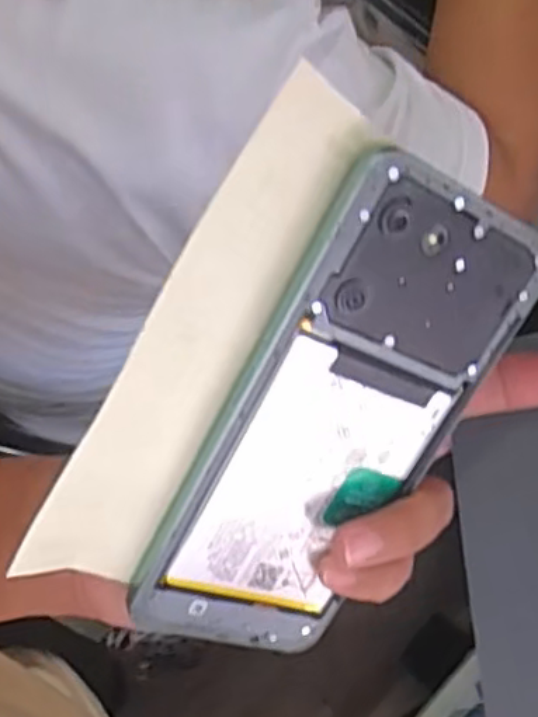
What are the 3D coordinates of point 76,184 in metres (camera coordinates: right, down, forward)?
(-0.099, -0.088, 0.458)

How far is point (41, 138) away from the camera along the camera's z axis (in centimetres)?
43.8

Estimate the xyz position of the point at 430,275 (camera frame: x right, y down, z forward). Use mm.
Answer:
(47, -23, 251)

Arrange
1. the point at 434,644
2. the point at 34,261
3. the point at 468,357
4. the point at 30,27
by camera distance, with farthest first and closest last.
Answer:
the point at 434,644 → the point at 34,261 → the point at 30,27 → the point at 468,357

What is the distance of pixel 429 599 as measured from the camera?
47.93 inches

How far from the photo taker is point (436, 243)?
9.73 inches

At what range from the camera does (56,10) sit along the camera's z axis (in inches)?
15.96

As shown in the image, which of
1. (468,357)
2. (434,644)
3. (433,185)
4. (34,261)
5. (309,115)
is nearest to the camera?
(309,115)

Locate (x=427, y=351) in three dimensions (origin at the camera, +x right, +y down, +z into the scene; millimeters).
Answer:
(48, -2, 261)

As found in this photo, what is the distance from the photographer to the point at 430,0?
622 mm

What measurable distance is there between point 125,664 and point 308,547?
42.71 inches

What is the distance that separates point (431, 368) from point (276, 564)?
8.2 cm

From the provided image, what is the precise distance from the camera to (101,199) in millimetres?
464

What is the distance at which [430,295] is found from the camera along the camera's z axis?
25.3 centimetres

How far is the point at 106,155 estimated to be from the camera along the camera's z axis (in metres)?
0.442

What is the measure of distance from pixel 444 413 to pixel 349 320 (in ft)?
0.163

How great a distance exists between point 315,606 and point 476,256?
0.129 meters

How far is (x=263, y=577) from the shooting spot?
277 mm

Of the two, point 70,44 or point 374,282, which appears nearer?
point 374,282

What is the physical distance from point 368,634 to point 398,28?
91.4 centimetres

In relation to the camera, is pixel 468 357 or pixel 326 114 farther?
pixel 468 357

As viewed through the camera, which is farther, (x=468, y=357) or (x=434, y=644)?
(x=434, y=644)

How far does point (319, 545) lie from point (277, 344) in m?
0.076
